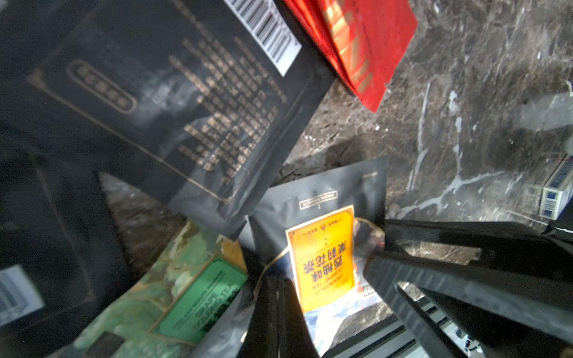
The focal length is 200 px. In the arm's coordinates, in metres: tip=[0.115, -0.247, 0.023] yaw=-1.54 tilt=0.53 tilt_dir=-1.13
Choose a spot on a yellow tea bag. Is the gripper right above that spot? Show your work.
Yellow tea bag: pixel (327, 251)
Where the gripper would land: (278, 281)
Error right in the picture: about 0.022 m
Error up in the picture: about 0.014 m
Picture right, in the arm's axes = (cos(yaw), sin(yaw)) = (cos(-1.54), sin(-1.54)) = (0.031, -1.000)
Picture up, in the arm's axes = (-sin(yaw), cos(yaw)) = (1.000, 0.031)
Move = error right * picture right + error up * picture up = 0.022 * (0.031, -1.000) + 0.014 * (1.000, 0.031) = (0.015, -0.022) m
Goal = tip + move = (0.115, -0.247) + (0.015, -0.022) = (0.130, -0.269) m
Length of the move = sqrt(0.015^2 + (-0.022)^2) = 0.027 m
Lined up (within 0.02 m)? 0.027 >= 0.02, so no
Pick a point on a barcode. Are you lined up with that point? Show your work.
Barcode: pixel (257, 14)
Where the gripper would land: (278, 281)
Error right in the picture: about -0.007 m
Error up in the picture: about 0.105 m
Picture right, in the arm's axes = (cos(yaw), sin(yaw)) = (cos(-1.54), sin(-1.54)) = (0.031, -1.000)
Picture up, in the arm's axes = (-sin(yaw), cos(yaw)) = (1.000, 0.031)
Move = error right * picture right + error up * picture up = -0.007 * (0.031, -1.000) + 0.105 * (1.000, 0.031) = (0.105, 0.010) m
Goal = tip + move = (0.115, -0.247) + (0.105, 0.010) = (0.220, -0.237) m
Length of the move = sqrt(0.105^2 + 0.010^2) = 0.105 m
Lined up (within 0.02 m)? 0.105 >= 0.02, so no
